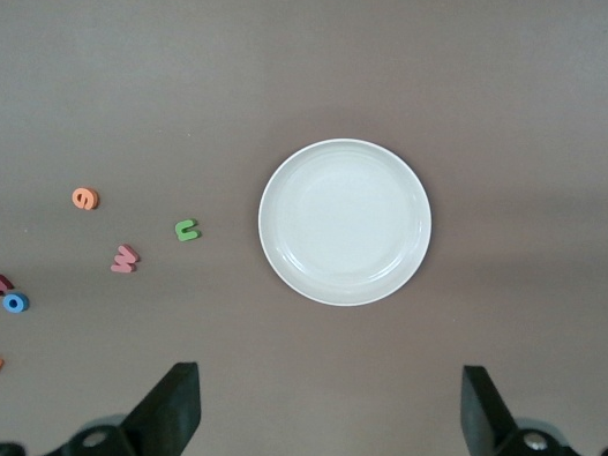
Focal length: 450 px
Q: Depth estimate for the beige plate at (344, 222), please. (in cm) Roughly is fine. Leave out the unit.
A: 53
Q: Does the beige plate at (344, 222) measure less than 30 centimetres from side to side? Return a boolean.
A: true
